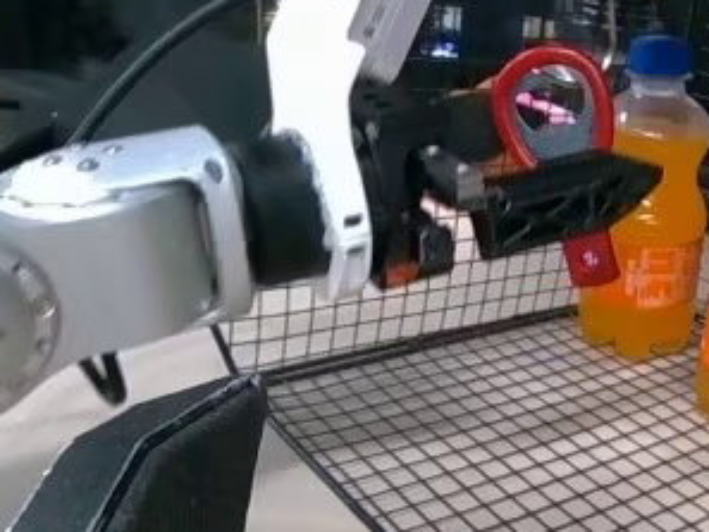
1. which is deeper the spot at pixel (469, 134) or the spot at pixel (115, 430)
spot at pixel (469, 134)
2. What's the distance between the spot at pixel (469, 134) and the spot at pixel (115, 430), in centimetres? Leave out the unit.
23.6
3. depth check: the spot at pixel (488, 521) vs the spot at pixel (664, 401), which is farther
spot at pixel (664, 401)
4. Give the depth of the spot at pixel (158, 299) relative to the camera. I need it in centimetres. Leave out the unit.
27.3
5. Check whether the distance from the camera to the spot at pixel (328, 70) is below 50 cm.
Yes
